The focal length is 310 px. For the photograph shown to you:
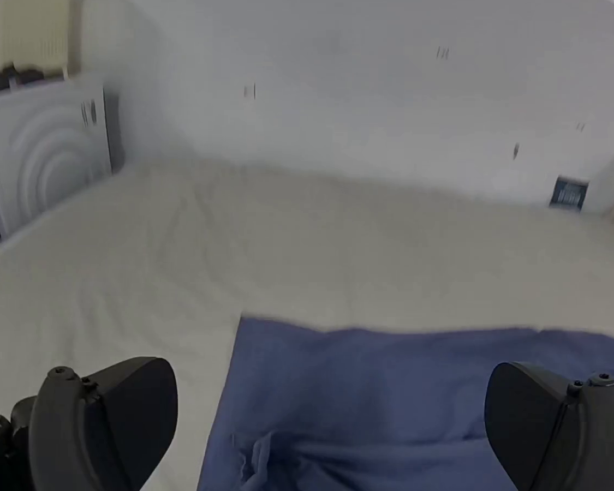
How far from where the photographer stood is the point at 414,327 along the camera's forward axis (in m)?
0.447

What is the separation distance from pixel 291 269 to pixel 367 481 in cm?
37.2

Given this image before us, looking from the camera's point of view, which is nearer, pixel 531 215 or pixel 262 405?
pixel 262 405

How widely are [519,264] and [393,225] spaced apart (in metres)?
0.321

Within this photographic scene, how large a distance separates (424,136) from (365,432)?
0.941m

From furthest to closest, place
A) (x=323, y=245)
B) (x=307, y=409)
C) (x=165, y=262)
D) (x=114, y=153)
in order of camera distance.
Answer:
(x=114, y=153)
(x=323, y=245)
(x=165, y=262)
(x=307, y=409)

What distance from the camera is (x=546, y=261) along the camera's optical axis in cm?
60.6

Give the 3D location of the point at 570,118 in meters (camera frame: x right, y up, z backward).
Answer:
(0.977, 0.452, -0.805)

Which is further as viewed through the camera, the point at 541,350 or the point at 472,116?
the point at 472,116

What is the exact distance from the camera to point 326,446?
29.4 centimetres

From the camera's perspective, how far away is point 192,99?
1.044m

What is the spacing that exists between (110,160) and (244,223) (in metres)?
0.872

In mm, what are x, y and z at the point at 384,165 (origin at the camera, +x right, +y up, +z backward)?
(271, 282, -1042)

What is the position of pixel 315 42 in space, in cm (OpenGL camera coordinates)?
(1.5, 66.2, -87.2)

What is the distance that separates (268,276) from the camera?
538mm

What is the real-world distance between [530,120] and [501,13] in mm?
398

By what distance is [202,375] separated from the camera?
361mm

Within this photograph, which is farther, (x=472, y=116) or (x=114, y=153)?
(x=114, y=153)

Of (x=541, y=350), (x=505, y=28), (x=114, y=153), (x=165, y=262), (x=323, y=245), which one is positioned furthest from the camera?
(x=114, y=153)

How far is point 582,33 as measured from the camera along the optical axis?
0.627 m

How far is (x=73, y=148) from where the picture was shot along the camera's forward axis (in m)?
0.883

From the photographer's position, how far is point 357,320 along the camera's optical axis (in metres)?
0.460

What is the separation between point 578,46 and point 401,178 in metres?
0.879
